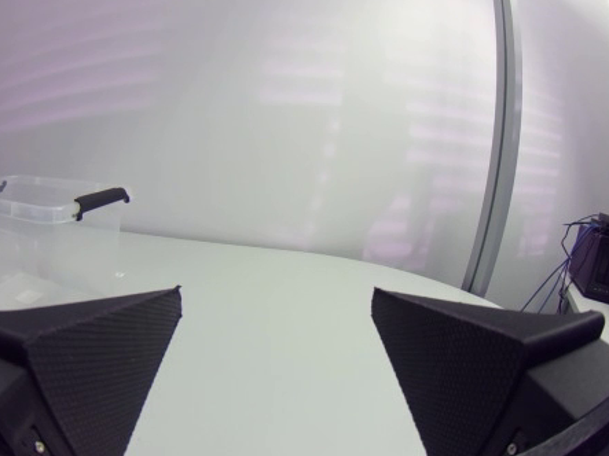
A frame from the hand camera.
the surface at <191, 22> or the surface at <397, 311> nearer camera: The surface at <397, 311>.
the surface at <217, 212> or the surface at <206, 427> nearer camera: The surface at <206, 427>.
the surface at <424, 191> or the surface at <135, 363> nearer camera: The surface at <135, 363>.
real distance the surface at <191, 22> to the surface at <195, 88>: 19 centimeters.
distance camera to the surface at <195, 88>: 69 centimeters.
